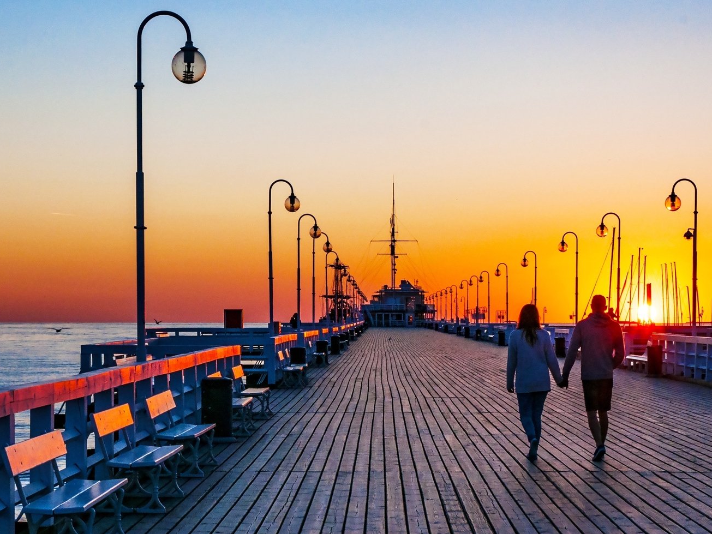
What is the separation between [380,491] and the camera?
7.93 metres

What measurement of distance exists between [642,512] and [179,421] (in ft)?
19.7

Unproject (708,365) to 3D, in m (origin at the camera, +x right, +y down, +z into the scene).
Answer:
(7.89, 2.20, 19.30)

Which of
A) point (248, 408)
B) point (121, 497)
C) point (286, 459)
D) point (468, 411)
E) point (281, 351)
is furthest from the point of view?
point (281, 351)

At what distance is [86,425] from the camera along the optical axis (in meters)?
7.06

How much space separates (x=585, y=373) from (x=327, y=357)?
18961mm

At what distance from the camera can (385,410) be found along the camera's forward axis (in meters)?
14.7

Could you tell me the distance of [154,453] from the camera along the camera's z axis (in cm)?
747

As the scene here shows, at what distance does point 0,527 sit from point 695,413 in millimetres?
11565

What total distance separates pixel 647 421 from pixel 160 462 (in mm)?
8424

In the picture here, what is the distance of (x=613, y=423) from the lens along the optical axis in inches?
507

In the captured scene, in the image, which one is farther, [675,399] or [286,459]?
[675,399]

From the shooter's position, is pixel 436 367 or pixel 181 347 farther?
pixel 436 367

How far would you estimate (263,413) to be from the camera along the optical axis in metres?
13.8

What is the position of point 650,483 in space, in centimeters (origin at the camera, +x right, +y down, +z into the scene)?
(279, 205, 817)

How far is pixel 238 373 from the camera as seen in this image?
1342 cm

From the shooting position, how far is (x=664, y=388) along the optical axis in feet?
61.8

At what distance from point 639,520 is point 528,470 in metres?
2.27

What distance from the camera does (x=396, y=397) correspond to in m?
16.9

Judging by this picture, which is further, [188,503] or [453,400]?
[453,400]

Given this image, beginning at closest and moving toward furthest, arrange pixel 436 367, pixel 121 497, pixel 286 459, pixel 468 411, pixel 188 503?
pixel 121 497
pixel 188 503
pixel 286 459
pixel 468 411
pixel 436 367

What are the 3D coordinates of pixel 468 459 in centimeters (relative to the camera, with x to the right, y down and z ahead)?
(126, 215, 970)

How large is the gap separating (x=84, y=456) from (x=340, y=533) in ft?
7.21
